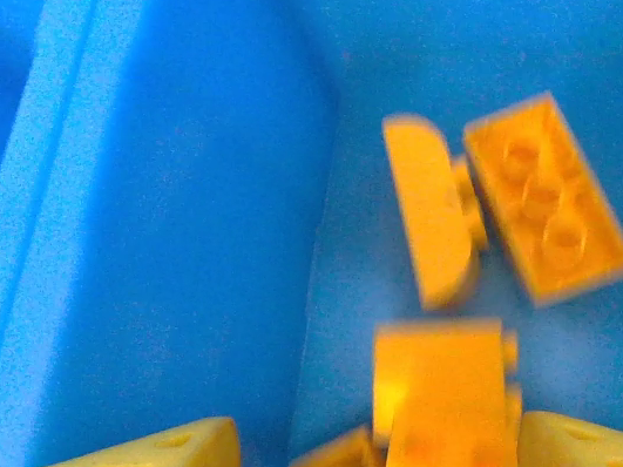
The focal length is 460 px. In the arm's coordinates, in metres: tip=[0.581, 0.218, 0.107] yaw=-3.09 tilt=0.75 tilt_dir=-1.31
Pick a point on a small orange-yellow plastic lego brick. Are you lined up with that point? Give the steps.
Small orange-yellow plastic lego brick: pixel (568, 245)
Where the gripper would land if lowered vertically: (416, 420)
Error right in the image ≈ 0.054 m
Error up in the image ≈ 0.053 m
Image right, in the arm's axes = (cos(yaw), sin(yaw)) = (cos(-3.09), sin(-3.09)) = (-0.999, -0.052)
Image up, in the arm's axes = (-sin(yaw), cos(yaw)) = (0.052, -0.999)
Move = error right * image right + error up * image up = 0.054 * (-0.999, -0.052) + 0.053 * (0.052, -0.999) = (-0.051, -0.056) m
New position = tip + move = (0.581, 0.218) + (-0.051, -0.056) = (0.530, 0.162) m
Length of the move = sqrt((-0.051)^2 + (-0.056)^2) = 0.076 m
Lined up (within 0.02 m)? 0.076 >= 0.02, so no
